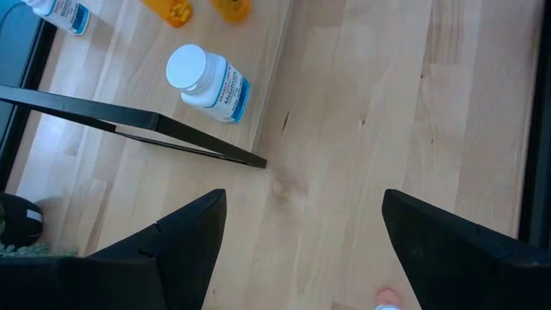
(1) What gripper opening do I need for the white bottle seen at (x=213, y=86)?
Solution: 2.0 inches
(2) What's the end-to-end length of the white bottle seen at (x=213, y=86)?
Solution: 3.4 inches
(3) Distance of the white bottle seen at (x=213, y=86) from the lens?
Solution: 9.5 inches
